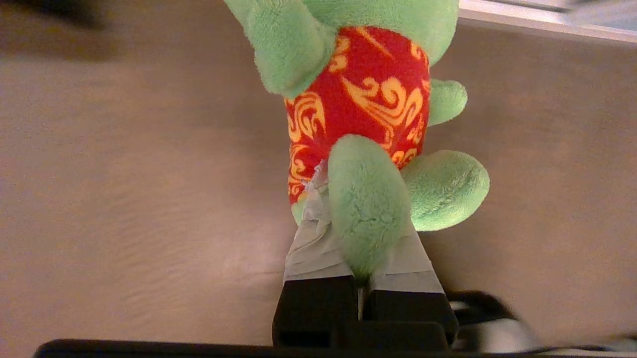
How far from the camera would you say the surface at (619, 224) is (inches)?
37.0 inches
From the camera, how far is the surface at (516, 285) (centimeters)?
90.1 centimeters
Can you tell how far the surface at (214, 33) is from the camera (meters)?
0.536 meters
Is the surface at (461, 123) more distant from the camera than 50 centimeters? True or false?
true
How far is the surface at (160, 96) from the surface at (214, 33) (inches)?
5.4 inches
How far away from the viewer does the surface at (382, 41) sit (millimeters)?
109 millimeters
